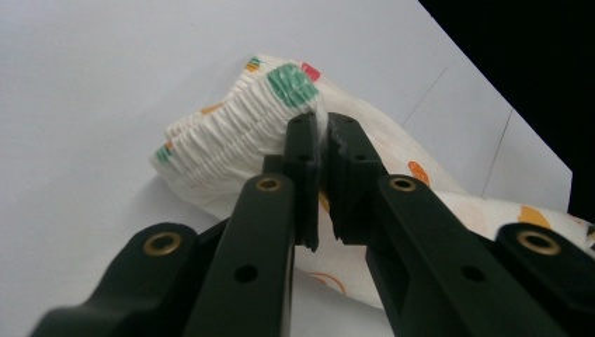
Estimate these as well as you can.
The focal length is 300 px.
**Find the depth of the surface at (372, 194). Roughly is fine.**
The surface at (372, 194) sits about 3 inches away.

**Is the surface at (338, 226) in front of the surface at (323, 254), as seen from the camera? Write 1 for yes and 0 for no.**
1

**Work out how far the surface at (496, 146) is from the camera's viewpoint. Roughly is fine.**
Estimated at 12 inches.

**Say whether the surface at (194, 252) is located less than 4.3 inches from the camera that shot this. Write 1 for yes and 0 for no.**
1

**How far does the surface at (148, 61) lie from the point of view of this shot? Roughly is fine.**
Close to 6 inches.

**Under 6 inches from the camera, the surface at (462, 139)? Write 1 for yes and 0 for no.**
0

